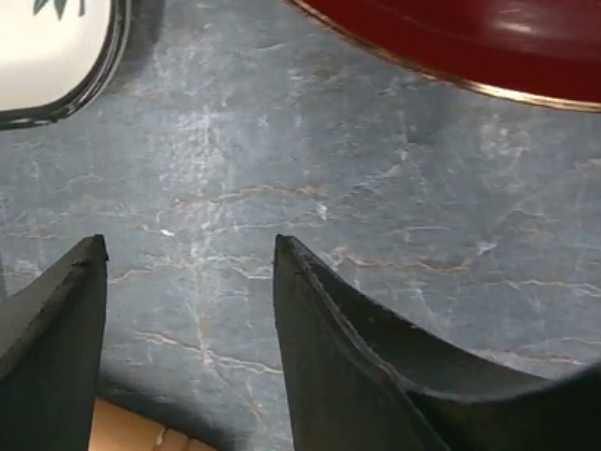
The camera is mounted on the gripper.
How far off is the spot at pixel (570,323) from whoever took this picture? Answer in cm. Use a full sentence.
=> The camera is separated from the spot at pixel (570,323) by 22.2 cm.
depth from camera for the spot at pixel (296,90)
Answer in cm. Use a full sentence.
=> The depth of the spot at pixel (296,90) is 21.1 cm.
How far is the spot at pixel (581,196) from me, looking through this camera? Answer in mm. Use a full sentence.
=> Relative to the camera, the spot at pixel (581,196) sits at a depth of 207 mm.
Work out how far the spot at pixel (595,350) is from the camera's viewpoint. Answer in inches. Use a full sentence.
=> The spot at pixel (595,350) is at a depth of 8.8 in.
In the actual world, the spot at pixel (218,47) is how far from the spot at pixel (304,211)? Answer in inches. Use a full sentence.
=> As the crow flies, the spot at pixel (218,47) to the spot at pixel (304,211) is 2.5 in.
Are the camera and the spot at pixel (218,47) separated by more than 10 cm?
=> Yes.
